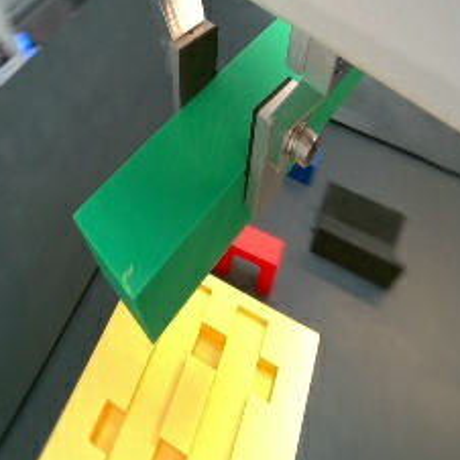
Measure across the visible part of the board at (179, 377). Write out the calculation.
Real size ≈ 25.2 cm
Opposite edges: (82, 377), (312, 377)
Size in pixels = 312 - 82 = 230 px
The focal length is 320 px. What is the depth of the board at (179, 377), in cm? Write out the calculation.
Depth = focal length * real size / size in pixels = 320 * 25.2 / 230 = 35.1 cm
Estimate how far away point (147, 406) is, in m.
0.34
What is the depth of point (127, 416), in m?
0.34
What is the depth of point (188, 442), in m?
0.32
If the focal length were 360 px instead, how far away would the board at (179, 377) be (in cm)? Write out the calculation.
Depth = focal length * real size / size in pixels = 360 * 25.2 / 230 = 39.4 cm
